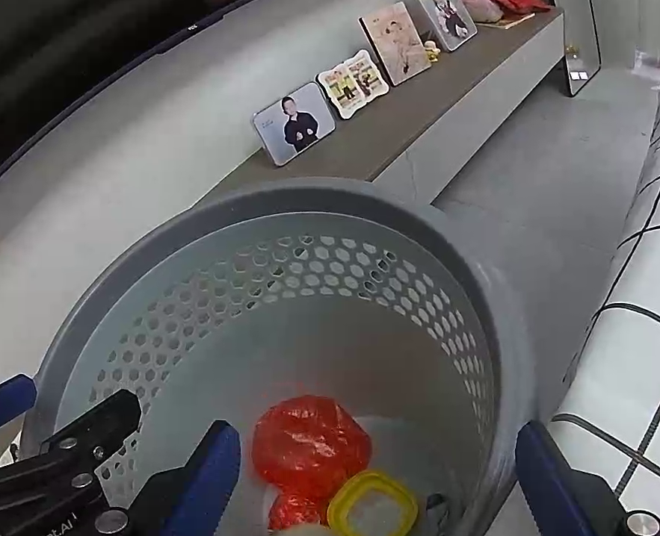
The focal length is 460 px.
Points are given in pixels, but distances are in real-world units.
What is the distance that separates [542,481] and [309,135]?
0.925m

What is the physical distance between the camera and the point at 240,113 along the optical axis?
3.029ft

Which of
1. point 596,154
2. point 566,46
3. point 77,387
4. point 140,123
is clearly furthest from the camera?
point 566,46

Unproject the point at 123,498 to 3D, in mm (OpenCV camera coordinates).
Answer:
(-136, 141, 246)

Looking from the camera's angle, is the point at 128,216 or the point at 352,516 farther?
the point at 128,216

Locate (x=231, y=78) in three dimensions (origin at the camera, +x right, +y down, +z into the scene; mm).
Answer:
(-207, -392, 877)

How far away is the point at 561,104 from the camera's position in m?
1.518

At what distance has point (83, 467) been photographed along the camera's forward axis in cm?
12.2

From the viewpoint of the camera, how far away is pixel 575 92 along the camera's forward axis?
156.7 centimetres

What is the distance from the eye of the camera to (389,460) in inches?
14.93

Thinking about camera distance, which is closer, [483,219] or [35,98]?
[35,98]

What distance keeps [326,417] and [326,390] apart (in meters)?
0.023

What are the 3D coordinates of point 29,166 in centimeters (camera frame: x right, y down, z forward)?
(-50.9, -18.4, 64.4)

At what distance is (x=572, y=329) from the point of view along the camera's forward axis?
0.892 metres

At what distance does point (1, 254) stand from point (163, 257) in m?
0.584

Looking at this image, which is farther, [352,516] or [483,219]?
[483,219]

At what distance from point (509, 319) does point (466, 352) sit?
0.208 ft

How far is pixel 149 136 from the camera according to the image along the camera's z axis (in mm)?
796

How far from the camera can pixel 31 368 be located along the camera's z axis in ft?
2.402

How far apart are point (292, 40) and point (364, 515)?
945mm

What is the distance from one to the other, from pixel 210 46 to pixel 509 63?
0.788m

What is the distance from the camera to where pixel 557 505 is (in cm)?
7.5

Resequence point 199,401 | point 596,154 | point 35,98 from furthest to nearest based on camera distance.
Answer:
point 596,154 > point 35,98 > point 199,401
